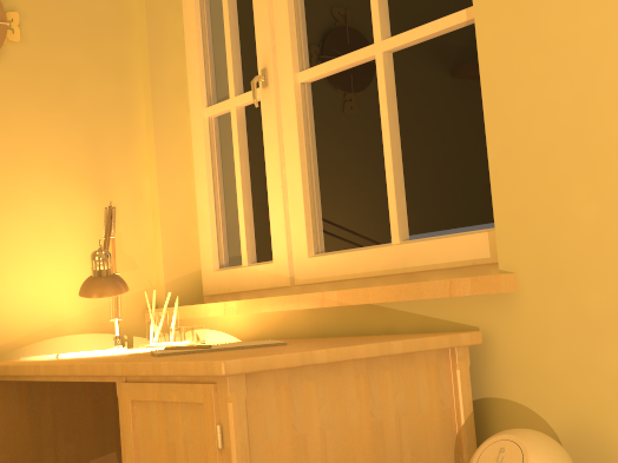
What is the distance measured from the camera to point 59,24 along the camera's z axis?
341 cm

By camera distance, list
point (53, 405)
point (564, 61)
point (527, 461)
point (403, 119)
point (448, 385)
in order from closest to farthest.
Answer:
point (527, 461) < point (564, 61) < point (448, 385) < point (403, 119) < point (53, 405)

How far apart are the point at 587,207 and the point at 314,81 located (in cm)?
117

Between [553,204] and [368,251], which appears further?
[368,251]

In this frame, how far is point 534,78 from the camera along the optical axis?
7.23ft

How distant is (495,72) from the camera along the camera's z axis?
2.29 metres

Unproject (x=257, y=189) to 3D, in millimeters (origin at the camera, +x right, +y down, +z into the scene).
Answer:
(-162, -135, 3307)

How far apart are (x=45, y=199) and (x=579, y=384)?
187 cm

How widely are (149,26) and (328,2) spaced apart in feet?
2.67

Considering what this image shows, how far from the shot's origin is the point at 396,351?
2.14 metres

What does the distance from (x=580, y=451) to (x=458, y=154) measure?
82cm

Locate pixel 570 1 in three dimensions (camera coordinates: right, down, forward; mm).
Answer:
(535, -471, 2126)

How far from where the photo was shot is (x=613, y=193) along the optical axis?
2.05 meters

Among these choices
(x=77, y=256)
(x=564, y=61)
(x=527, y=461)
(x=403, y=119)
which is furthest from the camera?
(x=77, y=256)

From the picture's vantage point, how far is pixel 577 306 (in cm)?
213

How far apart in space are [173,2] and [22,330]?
124 cm

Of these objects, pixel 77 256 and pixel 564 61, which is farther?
pixel 77 256

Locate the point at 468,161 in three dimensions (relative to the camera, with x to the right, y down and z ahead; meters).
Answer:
(0.39, -0.17, 2.58)

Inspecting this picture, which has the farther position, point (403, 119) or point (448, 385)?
point (403, 119)

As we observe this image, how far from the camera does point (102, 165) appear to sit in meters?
3.45

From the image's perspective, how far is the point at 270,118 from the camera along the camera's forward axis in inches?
126

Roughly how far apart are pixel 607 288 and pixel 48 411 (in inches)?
68.4

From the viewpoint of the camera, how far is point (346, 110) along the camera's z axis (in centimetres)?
295
